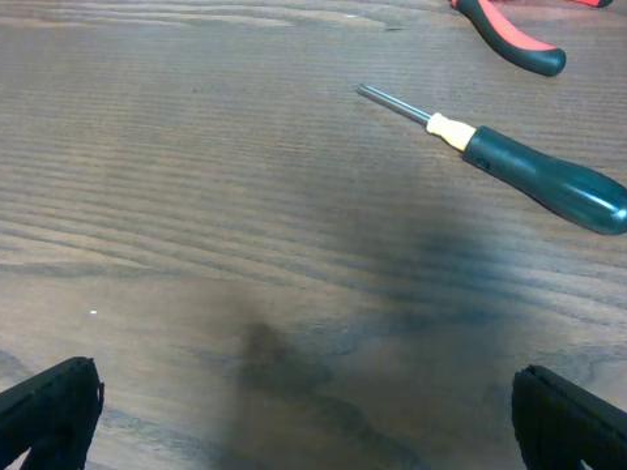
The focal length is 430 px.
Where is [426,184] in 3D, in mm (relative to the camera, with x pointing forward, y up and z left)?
(210, 25, -55)

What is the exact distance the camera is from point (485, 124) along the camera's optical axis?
222 mm

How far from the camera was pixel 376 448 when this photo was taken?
159 mm

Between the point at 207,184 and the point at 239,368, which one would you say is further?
the point at 207,184

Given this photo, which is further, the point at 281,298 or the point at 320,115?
the point at 320,115

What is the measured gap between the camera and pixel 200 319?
191mm

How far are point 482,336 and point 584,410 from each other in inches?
4.08

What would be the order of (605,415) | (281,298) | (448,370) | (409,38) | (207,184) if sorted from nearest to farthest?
1. (605,415)
2. (448,370)
3. (281,298)
4. (207,184)
5. (409,38)

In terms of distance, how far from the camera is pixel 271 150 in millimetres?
232

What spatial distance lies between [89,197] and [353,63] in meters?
0.17

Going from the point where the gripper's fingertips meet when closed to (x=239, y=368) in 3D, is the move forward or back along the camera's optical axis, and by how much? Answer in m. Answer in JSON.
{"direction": "forward", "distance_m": 0.084}

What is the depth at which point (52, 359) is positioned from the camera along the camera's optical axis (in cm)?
19.1

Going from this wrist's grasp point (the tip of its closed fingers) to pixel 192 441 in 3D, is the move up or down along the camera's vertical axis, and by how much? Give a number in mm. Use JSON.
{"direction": "down", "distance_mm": 49}

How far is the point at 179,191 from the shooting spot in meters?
0.23

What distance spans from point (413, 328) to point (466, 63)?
0.16 metres

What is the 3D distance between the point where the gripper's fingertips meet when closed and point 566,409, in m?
0.05

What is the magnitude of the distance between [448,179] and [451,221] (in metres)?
0.02

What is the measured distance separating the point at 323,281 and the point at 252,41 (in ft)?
0.58

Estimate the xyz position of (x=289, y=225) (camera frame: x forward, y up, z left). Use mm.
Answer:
(208, 5, 12)

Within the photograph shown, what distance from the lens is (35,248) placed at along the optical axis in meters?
0.22

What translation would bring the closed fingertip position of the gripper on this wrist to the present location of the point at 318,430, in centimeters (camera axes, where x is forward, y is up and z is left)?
(6.9, -4.2, -0.4)

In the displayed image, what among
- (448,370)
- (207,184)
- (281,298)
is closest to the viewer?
(448,370)

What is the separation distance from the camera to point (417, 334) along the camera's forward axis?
0.18 m

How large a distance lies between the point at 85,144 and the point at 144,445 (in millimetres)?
177

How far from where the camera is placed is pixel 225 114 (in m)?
0.25

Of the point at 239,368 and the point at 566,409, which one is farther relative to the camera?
the point at 239,368

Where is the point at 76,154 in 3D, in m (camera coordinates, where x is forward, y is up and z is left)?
(0.249, 0.048, 0.141)
